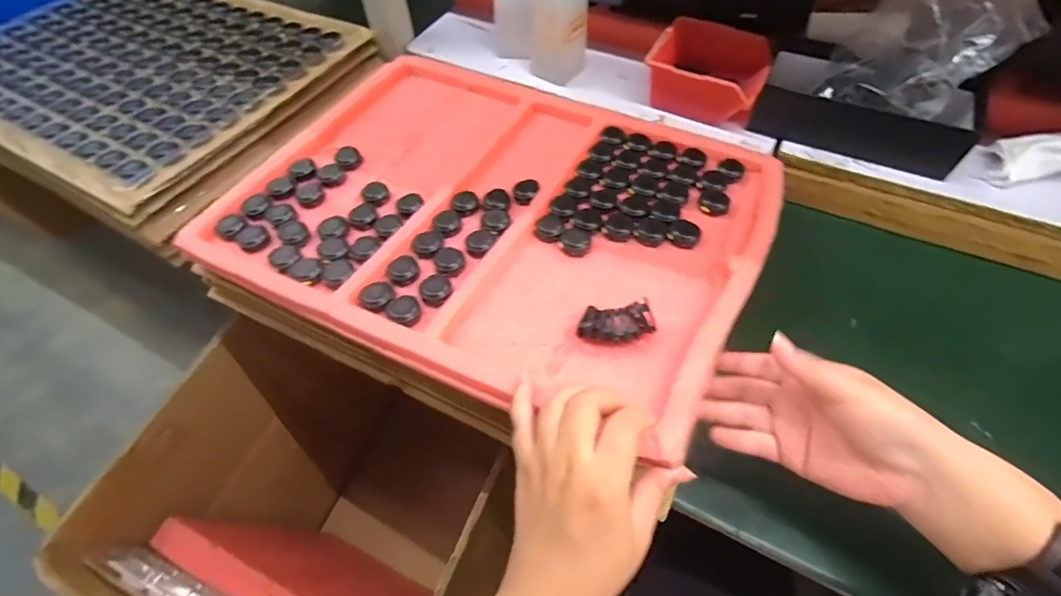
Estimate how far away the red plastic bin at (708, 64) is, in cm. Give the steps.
Opposite edges: (644, 56), (762, 89)
Real size ≈ 14.5 cm
Size in the image = √((762 − 644)² + (89 − 56)²) = 123 px
Focal length ≈ 480 px
Depth = focal length × real size / size in the image = 480 × 14.5 / 123 = 56.6 cm
